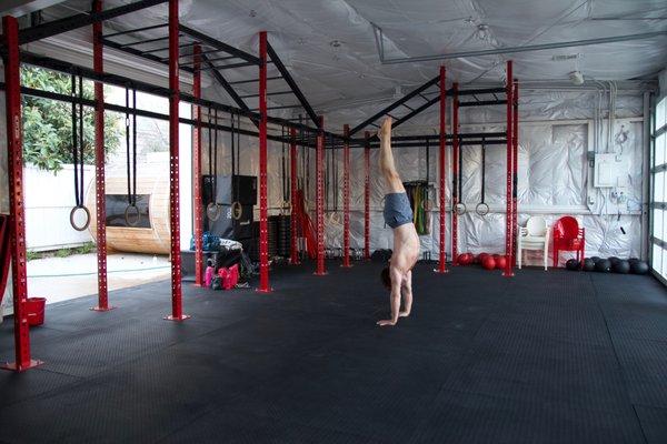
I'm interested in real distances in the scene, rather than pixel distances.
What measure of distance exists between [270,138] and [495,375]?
529 cm

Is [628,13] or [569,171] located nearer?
[628,13]

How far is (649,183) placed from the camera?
823 cm

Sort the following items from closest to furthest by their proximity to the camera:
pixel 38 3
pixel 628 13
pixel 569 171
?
pixel 38 3, pixel 628 13, pixel 569 171

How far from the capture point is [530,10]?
5348mm

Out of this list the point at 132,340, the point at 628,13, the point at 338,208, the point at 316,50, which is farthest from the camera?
the point at 338,208

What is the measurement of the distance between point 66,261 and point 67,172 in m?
2.50

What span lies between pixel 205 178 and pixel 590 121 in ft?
20.9

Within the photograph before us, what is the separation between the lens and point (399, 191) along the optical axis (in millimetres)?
4738

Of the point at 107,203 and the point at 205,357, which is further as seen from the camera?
the point at 107,203

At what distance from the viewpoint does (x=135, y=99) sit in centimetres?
531

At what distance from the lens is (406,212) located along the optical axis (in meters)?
4.78

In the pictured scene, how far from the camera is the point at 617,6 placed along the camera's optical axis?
200 inches

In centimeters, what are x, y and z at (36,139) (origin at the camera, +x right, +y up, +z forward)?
(-665, 185, 1151)

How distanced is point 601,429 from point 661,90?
6.56 meters

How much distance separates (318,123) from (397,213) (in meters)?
3.48

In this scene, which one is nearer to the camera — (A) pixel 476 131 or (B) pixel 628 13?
(B) pixel 628 13

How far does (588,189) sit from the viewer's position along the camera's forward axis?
8.71 meters

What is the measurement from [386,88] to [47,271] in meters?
6.65

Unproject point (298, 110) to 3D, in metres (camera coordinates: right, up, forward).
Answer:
(-0.70, 2.24, 10.30)

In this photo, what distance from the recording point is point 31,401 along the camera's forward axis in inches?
120

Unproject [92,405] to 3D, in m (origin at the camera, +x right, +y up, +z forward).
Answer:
(-1.40, -1.07, 2.99)

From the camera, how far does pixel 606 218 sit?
28.3 ft
